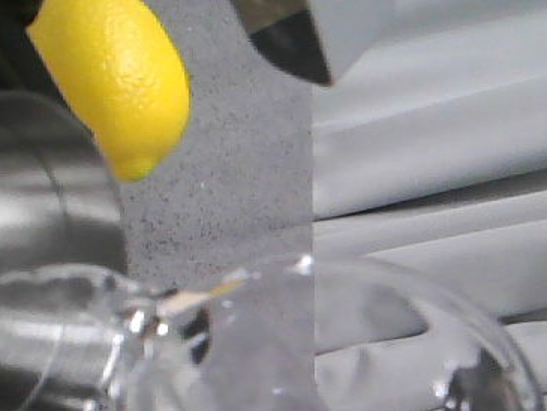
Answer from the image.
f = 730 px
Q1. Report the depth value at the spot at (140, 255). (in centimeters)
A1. 41.9 centimeters

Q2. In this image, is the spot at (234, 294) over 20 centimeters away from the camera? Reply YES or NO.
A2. NO

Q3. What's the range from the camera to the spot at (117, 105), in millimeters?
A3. 294 millimeters

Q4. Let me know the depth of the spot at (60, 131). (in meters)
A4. 0.098 meters

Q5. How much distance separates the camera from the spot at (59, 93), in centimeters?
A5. 16.5 centimeters

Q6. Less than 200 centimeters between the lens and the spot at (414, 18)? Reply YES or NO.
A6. YES

